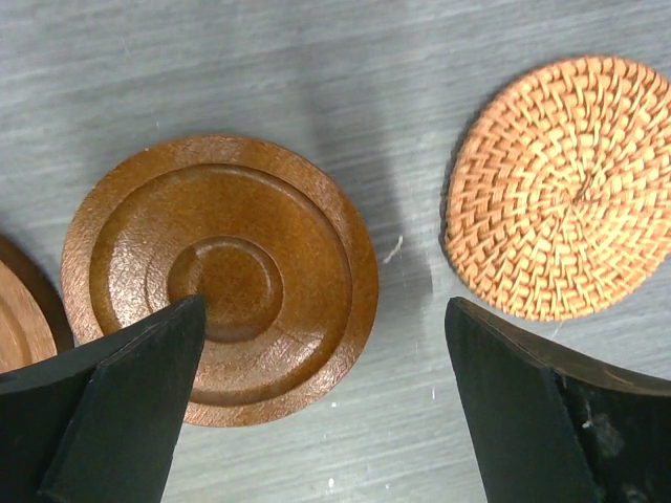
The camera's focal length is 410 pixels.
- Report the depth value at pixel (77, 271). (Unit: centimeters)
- 14.0 centimeters.
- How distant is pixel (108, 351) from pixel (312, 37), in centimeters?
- 11.1 centimeters.
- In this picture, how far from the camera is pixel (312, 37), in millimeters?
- 134 millimeters.
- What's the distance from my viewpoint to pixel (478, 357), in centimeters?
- 11.6 centimeters.
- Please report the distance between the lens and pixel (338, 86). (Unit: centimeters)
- 13.9 centimeters.
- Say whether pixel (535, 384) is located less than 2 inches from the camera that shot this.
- No.
